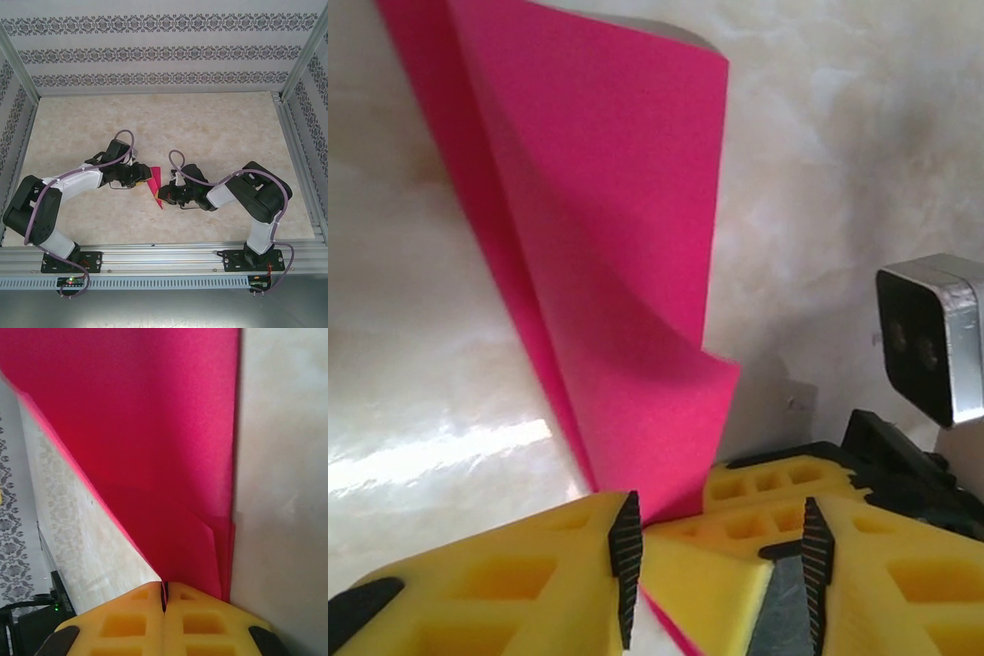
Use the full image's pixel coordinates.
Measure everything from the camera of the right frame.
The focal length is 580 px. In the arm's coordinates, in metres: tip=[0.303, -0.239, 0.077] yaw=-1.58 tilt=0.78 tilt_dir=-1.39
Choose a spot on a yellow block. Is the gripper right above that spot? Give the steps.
Yellow block: at (697, 577)
Spot straight below the gripper: (541, 396)
Error right in the picture ≈ 0.022 m
Error up in the picture ≈ -0.049 m
Picture right, in the arm's axes = (cos(yaw), sin(yaw)) = (cos(-1.58), sin(-1.58)) = (-0.009, -1.000)
Picture up, in the arm's axes = (-sin(yaw), cos(yaw)) = (1.000, -0.009)
Move = error right × picture right + error up × picture up = 0.022 × (-0.009, -1.000) + (-0.049) × (1.000, -0.009) = (-0.049, -0.022) m
Goal = tip + move = (0.303, -0.239) + (-0.049, -0.022) = (0.254, -0.261) m
Distance to move = √((-0.049)² + (-0.022)²) = 0.054 m
Lined up (within 0.02 m)? 0.054 ≥ 0.02, so no
